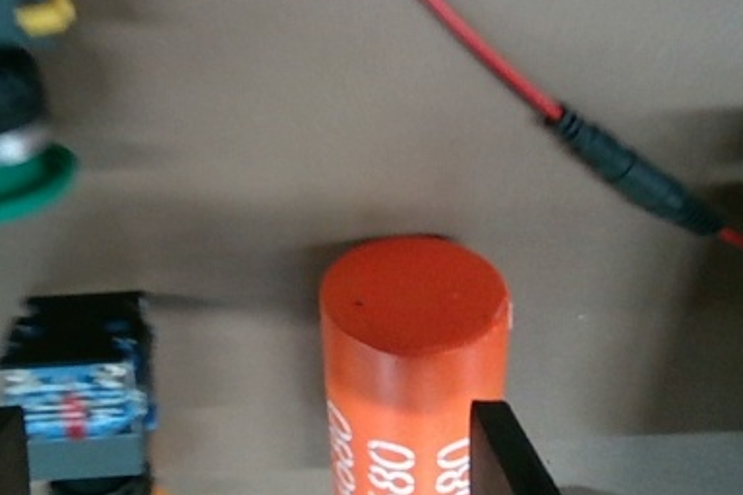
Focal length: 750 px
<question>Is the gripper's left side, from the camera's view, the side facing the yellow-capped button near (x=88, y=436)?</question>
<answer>yes</answer>
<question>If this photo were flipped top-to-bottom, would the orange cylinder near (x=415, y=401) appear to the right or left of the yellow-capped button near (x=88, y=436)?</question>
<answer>right</answer>
